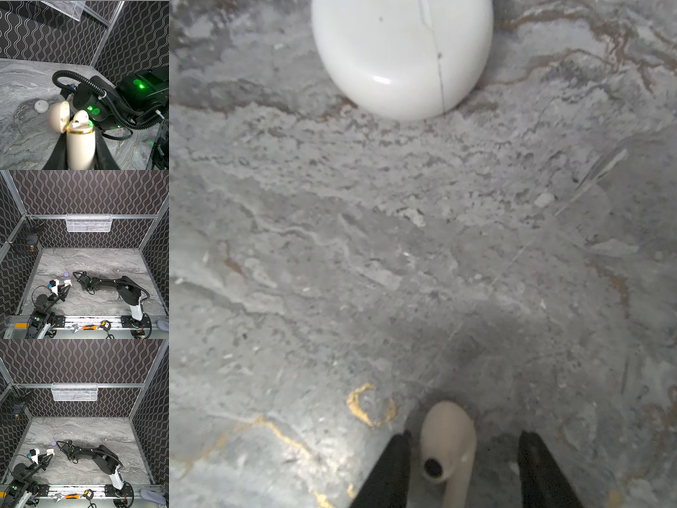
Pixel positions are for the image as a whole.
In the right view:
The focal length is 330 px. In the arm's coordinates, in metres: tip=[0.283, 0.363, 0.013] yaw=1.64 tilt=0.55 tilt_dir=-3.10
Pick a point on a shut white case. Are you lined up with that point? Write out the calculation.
Shut white case: at (403, 42)
Where the gripper would land: (462, 453)
Error right in the picture: about -0.015 m
Error up in the picture: about 0.103 m
Picture right, in the arm's axes = (cos(yaw), sin(yaw)) = (cos(1.64), sin(1.64)) = (-0.069, 0.998)
Picture up, in the arm's axes = (-sin(yaw), cos(yaw)) = (-0.998, -0.069)
Move = error right * picture right + error up * picture up = -0.015 * (-0.069, 0.998) + 0.103 * (-0.998, -0.069) = (-0.102, -0.022) m
Goal = tip + move = (0.283, 0.363) + (-0.102, -0.022) = (0.181, 0.341) m
Length of the move = sqrt((-0.102)^2 + (-0.022)^2) = 0.104 m
Lined up (within 0.02 m)? 0.104 >= 0.02, so no
